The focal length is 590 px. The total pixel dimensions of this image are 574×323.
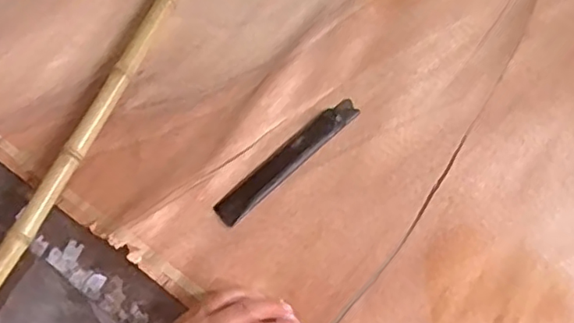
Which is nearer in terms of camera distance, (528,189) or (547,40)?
(528,189)

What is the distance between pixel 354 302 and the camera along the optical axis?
467 millimetres

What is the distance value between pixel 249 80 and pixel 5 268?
257mm

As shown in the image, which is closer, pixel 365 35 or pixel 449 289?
pixel 449 289

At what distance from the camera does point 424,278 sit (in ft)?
1.549

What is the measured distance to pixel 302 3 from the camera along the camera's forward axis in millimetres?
581

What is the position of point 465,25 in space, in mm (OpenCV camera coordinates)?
(170, -130, 566)

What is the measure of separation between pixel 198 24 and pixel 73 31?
0.390ft

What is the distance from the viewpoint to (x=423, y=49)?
55.4cm

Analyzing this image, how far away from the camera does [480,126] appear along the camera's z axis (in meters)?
0.522

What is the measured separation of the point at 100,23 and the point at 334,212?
11.50 inches

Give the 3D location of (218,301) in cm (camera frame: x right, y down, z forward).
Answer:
(-5.0, 10.3, 43.4)

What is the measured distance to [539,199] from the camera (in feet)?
1.626

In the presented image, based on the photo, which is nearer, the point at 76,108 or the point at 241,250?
the point at 241,250

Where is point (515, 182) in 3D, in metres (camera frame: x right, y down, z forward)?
(0.194, 0.018, 0.501)

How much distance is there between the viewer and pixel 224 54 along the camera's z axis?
55.9 cm

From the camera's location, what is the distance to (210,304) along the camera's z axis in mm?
434

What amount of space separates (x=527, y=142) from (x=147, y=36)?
1.171 feet

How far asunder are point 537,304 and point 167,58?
1.267ft

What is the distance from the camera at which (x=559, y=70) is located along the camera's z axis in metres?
0.548

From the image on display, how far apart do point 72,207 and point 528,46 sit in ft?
1.446
